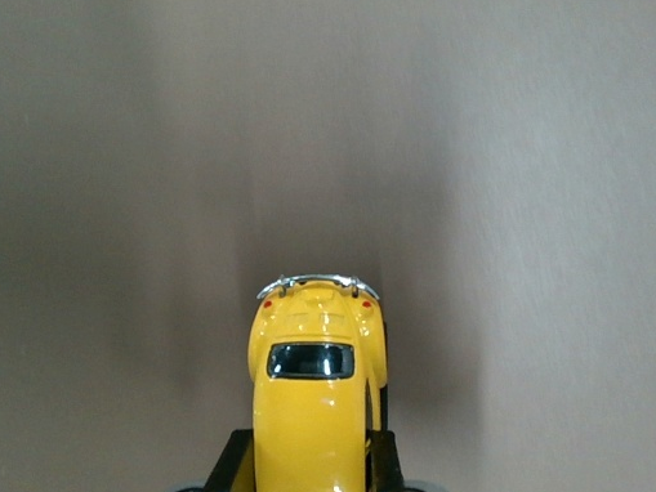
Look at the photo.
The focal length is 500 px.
Operator: Depth to the surface at column 317, row 210, please. Round it. Reply in plain English.
Robot: Estimated at 18 centimetres.
Operator: How far from the camera would you say the surface at column 548, row 3 is? Round it. Reply in plain English.
Robot: Roughly 16 centimetres.
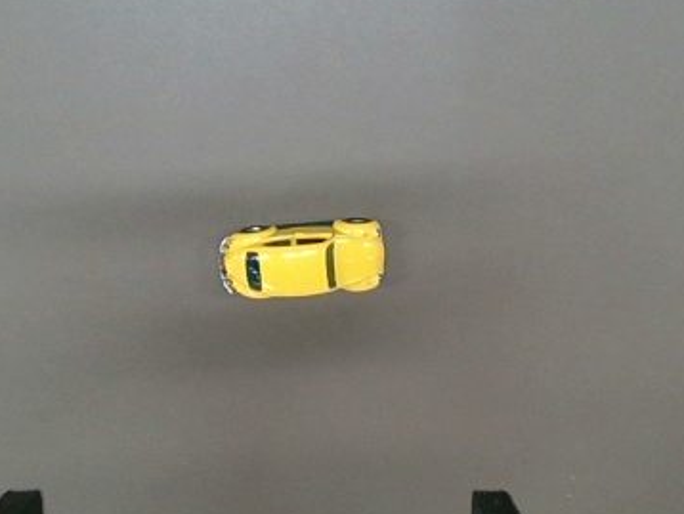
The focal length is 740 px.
Operator: Depth to the surface at column 560, row 314, please. Round it. Reply in plain English.
Robot: Estimated at 53 centimetres.
Operator: How far from the camera would you say the surface at column 501, row 23 is? Round it. Reply in plain English.
Robot: Roughly 48 centimetres.
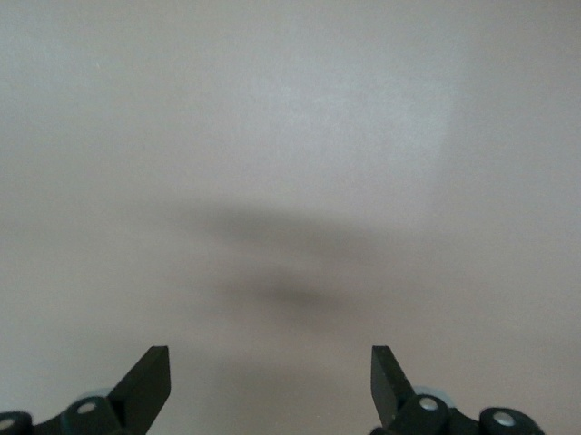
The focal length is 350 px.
Operator: Depth to the surface at column 389, row 81, please. Round it. Reply in plain English.
Robot: Estimated at 36 centimetres.
Operator: How far from the camera would you say the surface at column 530, row 316 is? Round it. Reply in plain English.
Robot: Roughly 39 centimetres.
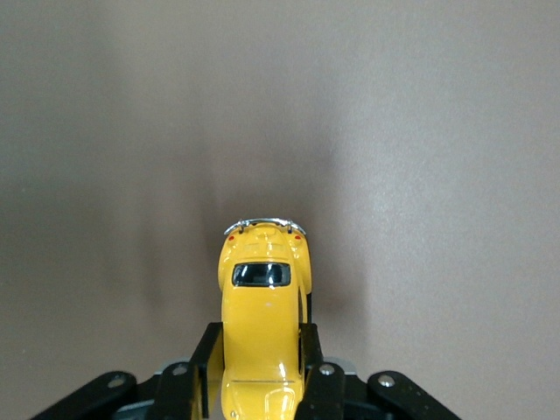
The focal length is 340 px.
Operator: Depth to the surface at column 254, row 98, please. Round it. Reply in plain English.
Robot: Estimated at 17 centimetres.
Operator: How far from the camera would you say the surface at column 433, row 271 is? Round it. Reply in plain English.
Robot: Roughly 17 centimetres.
